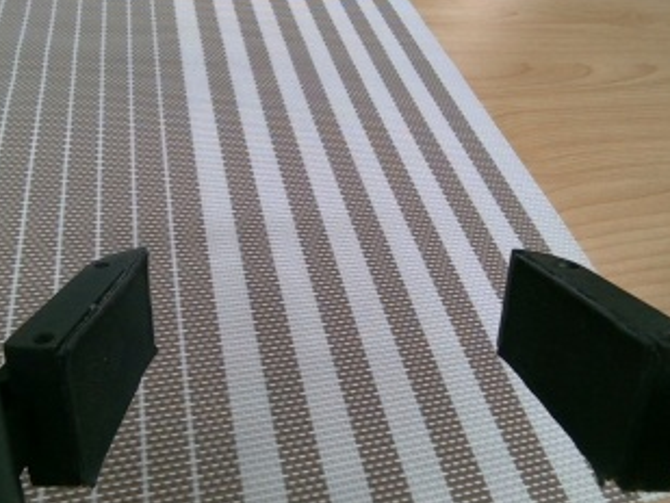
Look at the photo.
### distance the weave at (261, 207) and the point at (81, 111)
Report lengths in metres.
0.092 metres

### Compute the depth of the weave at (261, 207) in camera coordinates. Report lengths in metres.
0.181 metres

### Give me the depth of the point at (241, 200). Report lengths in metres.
0.181 metres

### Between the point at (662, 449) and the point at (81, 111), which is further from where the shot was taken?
The point at (81, 111)

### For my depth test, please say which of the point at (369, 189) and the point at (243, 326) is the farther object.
The point at (369, 189)

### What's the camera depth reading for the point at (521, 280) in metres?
0.095 metres

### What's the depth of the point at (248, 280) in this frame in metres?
0.161 metres

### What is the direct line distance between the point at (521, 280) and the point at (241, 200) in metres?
0.115 metres

